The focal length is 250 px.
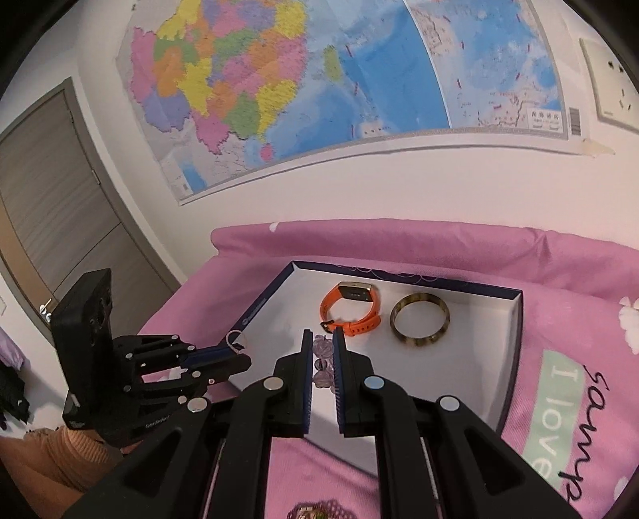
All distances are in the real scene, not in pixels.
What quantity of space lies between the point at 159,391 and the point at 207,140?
1.523 feet

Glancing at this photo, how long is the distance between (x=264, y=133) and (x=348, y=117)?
0.149 metres

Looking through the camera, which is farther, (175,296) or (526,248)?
(175,296)

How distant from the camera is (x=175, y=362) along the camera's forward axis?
0.606ft

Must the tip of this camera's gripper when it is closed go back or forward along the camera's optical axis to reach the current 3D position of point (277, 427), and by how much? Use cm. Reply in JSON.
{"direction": "back", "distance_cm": 6.6}

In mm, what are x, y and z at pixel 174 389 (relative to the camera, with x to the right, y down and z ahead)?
(-107, 83, 142)

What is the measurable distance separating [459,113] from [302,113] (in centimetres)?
19.7

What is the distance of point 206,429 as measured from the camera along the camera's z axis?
0.184 feet

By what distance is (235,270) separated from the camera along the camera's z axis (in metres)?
0.468

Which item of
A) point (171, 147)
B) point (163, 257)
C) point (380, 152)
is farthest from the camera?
point (163, 257)

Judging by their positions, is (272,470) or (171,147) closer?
(272,470)

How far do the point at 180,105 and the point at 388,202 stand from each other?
475 millimetres

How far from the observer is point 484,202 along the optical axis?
0.736 ft

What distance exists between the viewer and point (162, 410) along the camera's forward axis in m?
0.123

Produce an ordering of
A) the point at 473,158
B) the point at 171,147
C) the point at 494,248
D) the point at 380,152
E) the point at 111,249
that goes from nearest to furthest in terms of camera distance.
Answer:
the point at 473,158 → the point at 494,248 → the point at 380,152 → the point at 171,147 → the point at 111,249

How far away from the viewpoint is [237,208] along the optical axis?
1.701 ft

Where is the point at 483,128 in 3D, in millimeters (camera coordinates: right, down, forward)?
(162, -147, 171)

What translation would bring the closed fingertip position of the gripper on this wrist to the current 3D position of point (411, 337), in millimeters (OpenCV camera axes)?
(87, 22, 92)

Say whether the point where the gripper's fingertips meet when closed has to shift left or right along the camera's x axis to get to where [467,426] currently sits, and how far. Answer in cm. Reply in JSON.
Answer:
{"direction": "right", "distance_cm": 4.1}

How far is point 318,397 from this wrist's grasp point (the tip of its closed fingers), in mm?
115

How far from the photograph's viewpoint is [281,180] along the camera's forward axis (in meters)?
0.387

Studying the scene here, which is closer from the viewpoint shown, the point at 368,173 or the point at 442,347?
the point at 442,347

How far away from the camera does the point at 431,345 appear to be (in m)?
0.205

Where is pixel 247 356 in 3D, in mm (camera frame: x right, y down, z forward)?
(-62, 68, 194)

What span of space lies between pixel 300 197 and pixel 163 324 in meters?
0.376

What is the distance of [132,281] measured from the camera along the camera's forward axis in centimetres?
112.6

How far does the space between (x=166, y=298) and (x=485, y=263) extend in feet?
5.235
